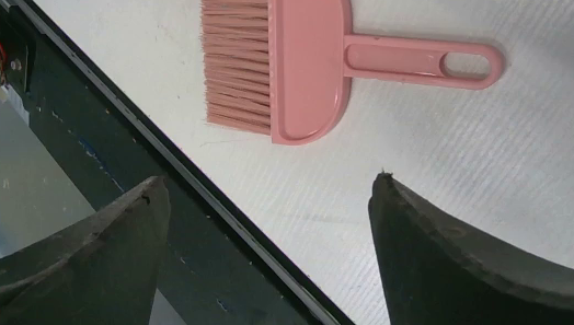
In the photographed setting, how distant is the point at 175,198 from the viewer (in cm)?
41.4

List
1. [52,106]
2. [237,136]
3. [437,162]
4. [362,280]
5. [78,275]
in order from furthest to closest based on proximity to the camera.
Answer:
[52,106], [237,136], [362,280], [437,162], [78,275]

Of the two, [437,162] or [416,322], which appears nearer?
[416,322]

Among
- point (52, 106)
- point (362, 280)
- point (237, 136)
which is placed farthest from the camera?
point (52, 106)

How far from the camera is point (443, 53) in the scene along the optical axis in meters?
0.228

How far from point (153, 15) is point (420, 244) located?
316 millimetres

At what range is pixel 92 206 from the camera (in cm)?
51.3

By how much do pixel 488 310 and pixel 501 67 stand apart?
170 mm

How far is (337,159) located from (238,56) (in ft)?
0.308

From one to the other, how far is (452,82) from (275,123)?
0.369ft

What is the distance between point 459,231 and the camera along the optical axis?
0.101 meters

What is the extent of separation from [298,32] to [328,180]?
93 millimetres

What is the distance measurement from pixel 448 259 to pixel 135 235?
7.1 cm

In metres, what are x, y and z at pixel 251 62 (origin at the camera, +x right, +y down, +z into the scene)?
(-0.023, -0.065, 0.302)

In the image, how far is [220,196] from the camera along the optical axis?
0.372m

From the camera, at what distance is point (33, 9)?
18.94 inches

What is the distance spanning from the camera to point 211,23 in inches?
12.42

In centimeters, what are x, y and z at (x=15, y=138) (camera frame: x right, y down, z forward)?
(-35.3, -3.1, 60.2)

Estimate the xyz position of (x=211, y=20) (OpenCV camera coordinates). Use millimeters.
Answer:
(-51, -97, 314)

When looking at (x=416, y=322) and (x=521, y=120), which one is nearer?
(x=416, y=322)

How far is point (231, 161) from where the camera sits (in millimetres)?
349

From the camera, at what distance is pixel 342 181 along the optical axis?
0.291 meters
